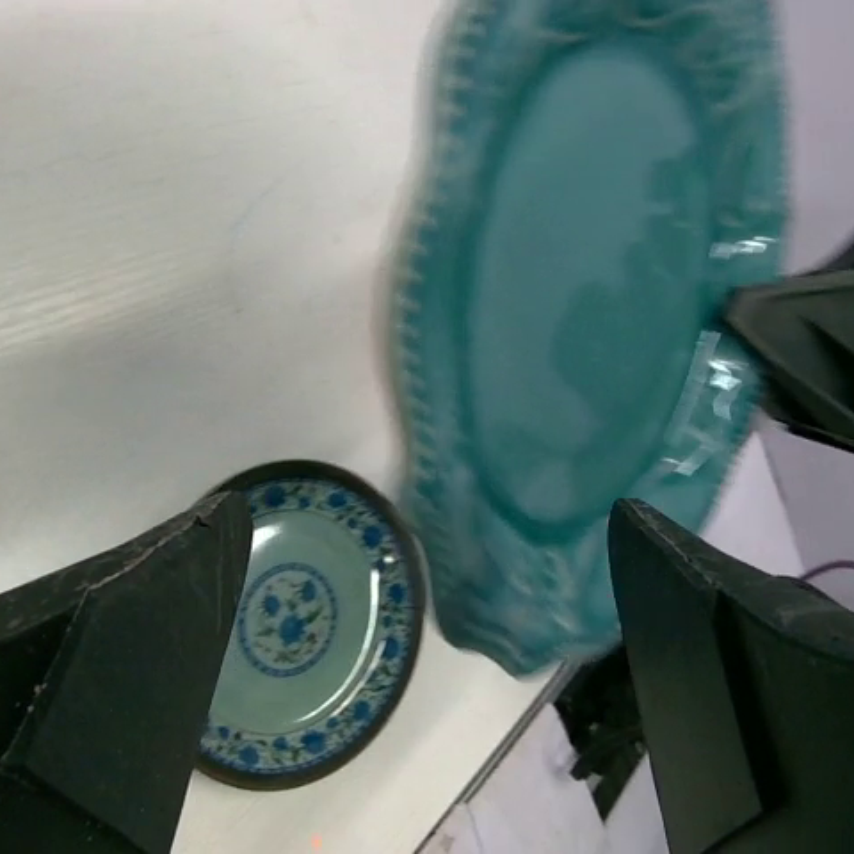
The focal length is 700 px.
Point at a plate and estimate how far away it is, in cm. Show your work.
Location: (319, 659)
Endpoints: (304, 782), (325, 465)
Size in the image = √((325 − 304)² + (782 − 465)²) = 318 px
Actual size ≈ 14.9 cm
Depth = focal length × actual size ÷ size in the image = 700 × 14.9 ÷ 318 = 32.8 cm
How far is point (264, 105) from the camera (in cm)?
36.5
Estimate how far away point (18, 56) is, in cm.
28.7
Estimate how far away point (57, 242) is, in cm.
29.0
